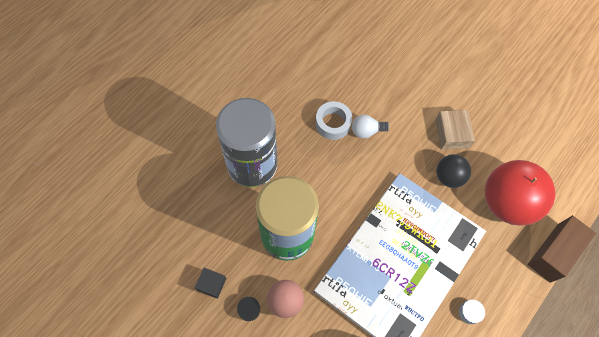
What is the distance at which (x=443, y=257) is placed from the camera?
25.21 inches

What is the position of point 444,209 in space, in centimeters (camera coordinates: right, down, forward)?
(18.3, 5.2, 66.4)

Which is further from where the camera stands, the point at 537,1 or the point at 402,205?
the point at 537,1

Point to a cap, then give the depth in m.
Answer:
[472,311], 0.614 m

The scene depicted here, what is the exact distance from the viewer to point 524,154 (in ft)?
2.327

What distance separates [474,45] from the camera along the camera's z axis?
2.544 ft

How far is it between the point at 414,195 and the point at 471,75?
214 mm

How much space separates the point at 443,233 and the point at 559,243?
133 mm

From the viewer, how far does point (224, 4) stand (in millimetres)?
795

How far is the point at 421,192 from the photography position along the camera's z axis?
2.204ft

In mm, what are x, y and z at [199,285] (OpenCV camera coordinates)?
(-116, 137, 614)

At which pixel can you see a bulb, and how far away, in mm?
[368, 126], 687 mm

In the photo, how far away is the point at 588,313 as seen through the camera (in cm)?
129.2

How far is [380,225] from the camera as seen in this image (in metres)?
0.654

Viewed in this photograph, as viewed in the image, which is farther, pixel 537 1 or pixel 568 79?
pixel 537 1

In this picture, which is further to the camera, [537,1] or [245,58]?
[537,1]

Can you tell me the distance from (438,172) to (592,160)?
0.725ft

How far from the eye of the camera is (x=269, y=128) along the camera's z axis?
58.0 centimetres

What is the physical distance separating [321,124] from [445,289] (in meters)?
0.259

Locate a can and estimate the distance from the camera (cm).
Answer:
(248, 141), 57.4 cm
